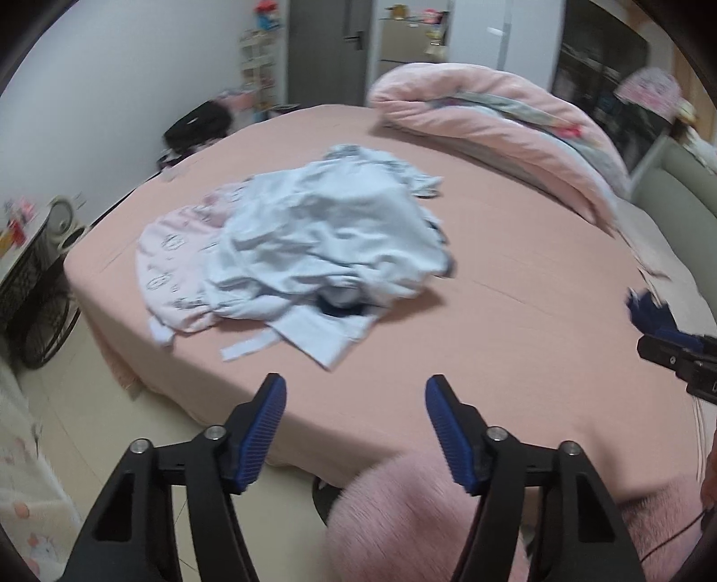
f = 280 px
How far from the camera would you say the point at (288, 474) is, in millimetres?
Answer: I'd say 564 millimetres.
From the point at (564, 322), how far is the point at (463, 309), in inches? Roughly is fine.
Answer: I get 7 inches.
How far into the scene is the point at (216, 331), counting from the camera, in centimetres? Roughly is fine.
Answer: Close to 28 centimetres.
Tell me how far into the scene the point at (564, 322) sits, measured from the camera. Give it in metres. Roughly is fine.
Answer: Looks like 0.33 metres.
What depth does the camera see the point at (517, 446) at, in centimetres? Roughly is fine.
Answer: 7 centimetres, roughly.
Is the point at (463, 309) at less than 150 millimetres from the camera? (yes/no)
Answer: No.
